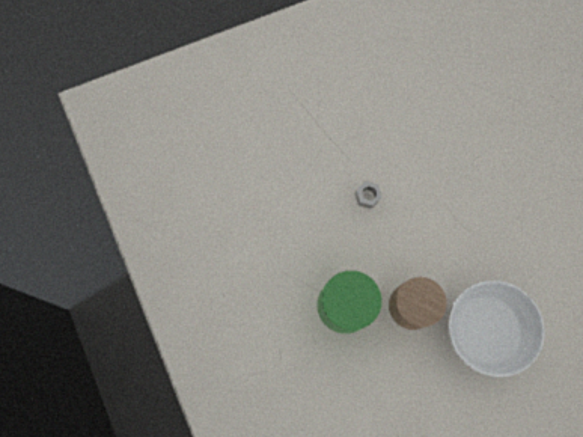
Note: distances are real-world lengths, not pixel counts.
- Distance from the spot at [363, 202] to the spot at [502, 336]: 15.7 cm
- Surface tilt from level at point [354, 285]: 0°
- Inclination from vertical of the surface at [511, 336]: 89°
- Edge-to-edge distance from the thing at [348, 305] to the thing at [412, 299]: 1.3 cm
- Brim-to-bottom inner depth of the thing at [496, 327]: 1.8 cm
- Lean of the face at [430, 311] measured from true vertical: 90°
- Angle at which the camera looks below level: 74°
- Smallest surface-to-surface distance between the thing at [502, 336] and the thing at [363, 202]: 10.0 cm
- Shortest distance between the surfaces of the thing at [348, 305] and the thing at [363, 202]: 6.4 cm
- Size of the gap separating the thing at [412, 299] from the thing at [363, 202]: 6.9 cm
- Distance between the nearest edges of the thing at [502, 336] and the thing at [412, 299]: 0.6 cm
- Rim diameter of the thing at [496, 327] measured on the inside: 7.3 cm
